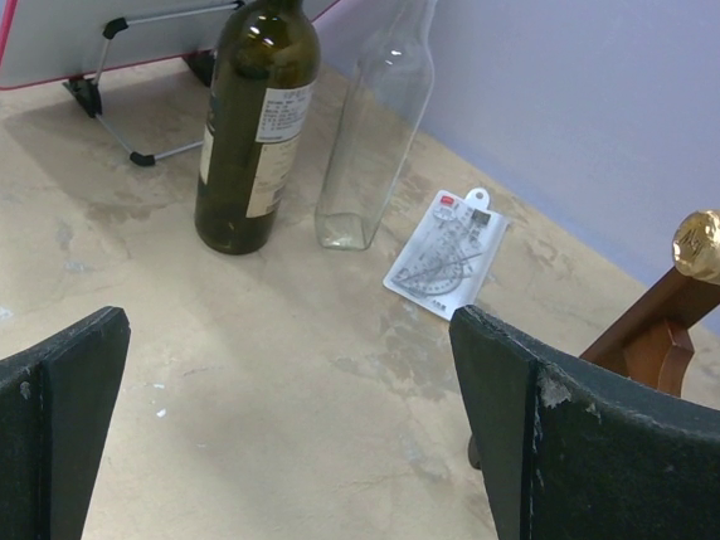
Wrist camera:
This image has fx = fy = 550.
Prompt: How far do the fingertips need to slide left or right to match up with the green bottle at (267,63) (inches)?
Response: My estimate is 0.7 inches left.

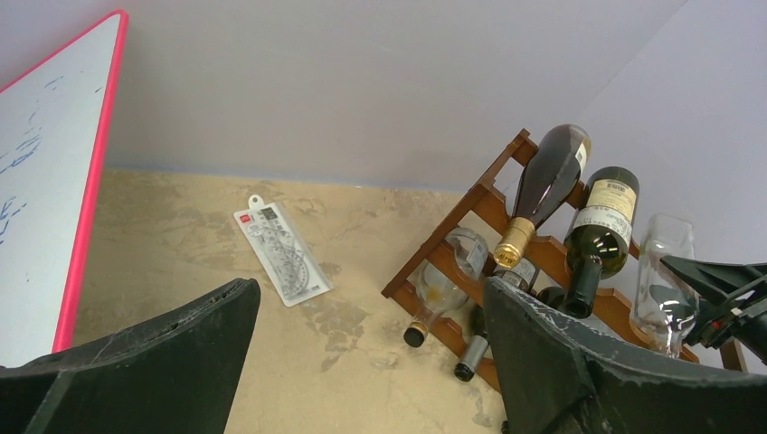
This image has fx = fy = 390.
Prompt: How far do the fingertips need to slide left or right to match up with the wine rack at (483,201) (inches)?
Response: My estimate is 4.8 inches right.

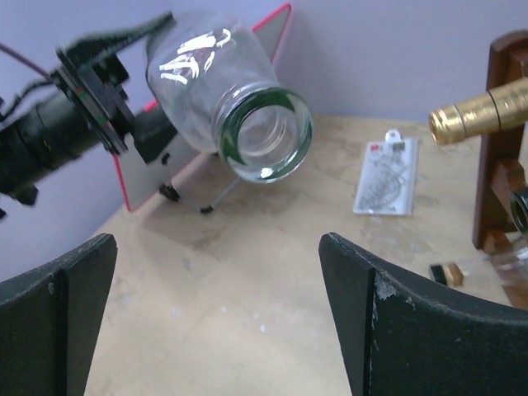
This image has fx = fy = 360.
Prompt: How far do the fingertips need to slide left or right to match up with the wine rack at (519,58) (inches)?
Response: My estimate is 9.0 inches right.

